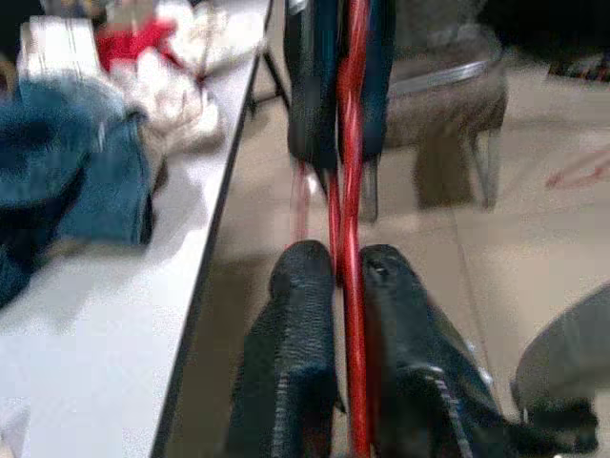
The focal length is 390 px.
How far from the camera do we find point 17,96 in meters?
0.527

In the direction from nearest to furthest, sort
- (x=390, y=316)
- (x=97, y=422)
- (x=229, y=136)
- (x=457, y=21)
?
1. (x=390, y=316)
2. (x=97, y=422)
3. (x=229, y=136)
4. (x=457, y=21)

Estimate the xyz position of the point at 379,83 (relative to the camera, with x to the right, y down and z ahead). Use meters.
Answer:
(0.020, -0.041, 0.108)

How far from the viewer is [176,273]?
15.53 inches

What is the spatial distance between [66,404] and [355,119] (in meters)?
0.371

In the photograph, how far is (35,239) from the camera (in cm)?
45.8

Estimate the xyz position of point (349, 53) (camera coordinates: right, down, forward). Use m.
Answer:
(0.011, -0.048, 0.106)

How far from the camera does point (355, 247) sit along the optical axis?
88 millimetres

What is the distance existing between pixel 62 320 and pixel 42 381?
6.6 centimetres

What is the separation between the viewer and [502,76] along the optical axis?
92.6 centimetres

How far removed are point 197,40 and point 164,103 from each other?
209 mm

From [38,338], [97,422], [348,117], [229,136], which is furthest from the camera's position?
[229,136]

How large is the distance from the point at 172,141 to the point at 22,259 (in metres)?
0.229

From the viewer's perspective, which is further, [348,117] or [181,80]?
[181,80]

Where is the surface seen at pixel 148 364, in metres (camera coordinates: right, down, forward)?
(-0.138, 0.116, 0.334)

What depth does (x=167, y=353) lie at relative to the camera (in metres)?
0.334

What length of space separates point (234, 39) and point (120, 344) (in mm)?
574

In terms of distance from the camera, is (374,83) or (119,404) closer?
(374,83)

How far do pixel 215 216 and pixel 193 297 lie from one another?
0.355 feet

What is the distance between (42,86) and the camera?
1.730ft

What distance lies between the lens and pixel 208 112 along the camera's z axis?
0.546 metres

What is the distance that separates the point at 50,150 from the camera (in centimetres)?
43.7

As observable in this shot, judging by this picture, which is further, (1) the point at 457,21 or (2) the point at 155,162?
(1) the point at 457,21
